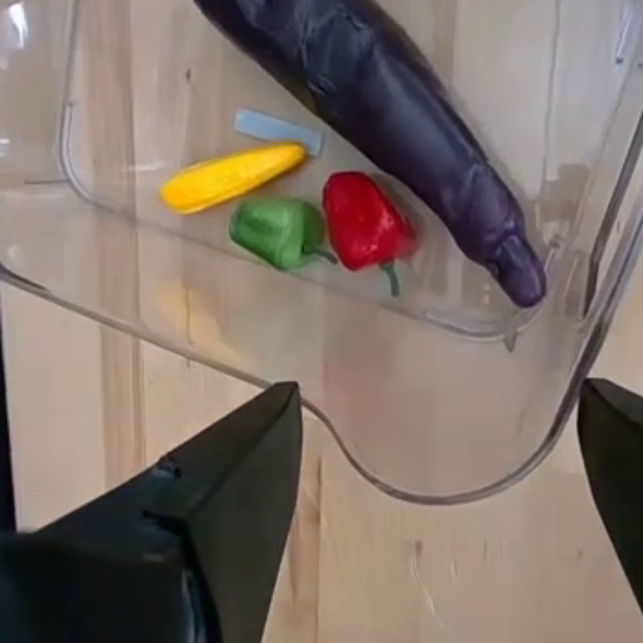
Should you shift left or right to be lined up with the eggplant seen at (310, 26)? Left.
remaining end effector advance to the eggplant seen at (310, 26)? 11cm.
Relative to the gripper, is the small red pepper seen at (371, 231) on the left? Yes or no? Yes.
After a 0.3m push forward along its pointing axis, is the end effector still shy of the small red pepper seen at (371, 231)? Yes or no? No.
